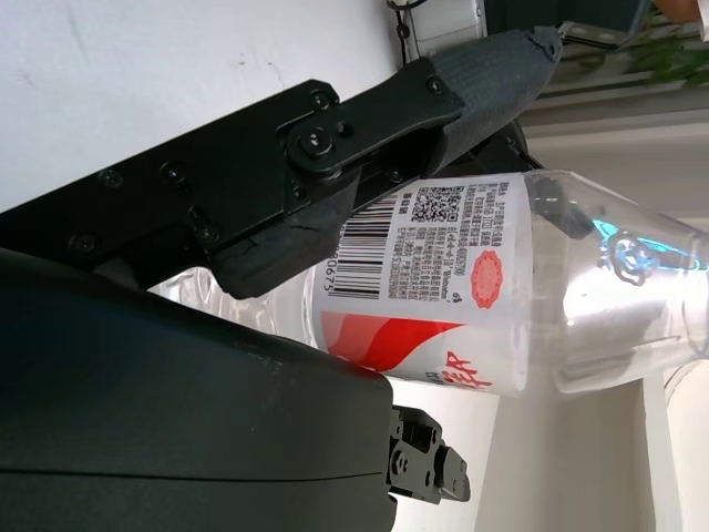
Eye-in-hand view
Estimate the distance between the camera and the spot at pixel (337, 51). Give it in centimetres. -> 21.6 cm
